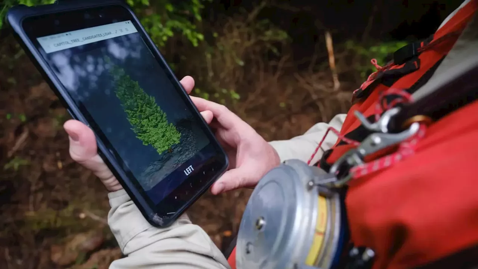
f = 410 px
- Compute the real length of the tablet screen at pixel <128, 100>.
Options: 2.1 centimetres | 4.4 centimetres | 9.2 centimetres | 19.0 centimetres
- 19.0 centimetres
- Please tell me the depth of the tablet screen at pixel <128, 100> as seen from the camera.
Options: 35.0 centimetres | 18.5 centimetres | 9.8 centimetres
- 35.0 centimetres
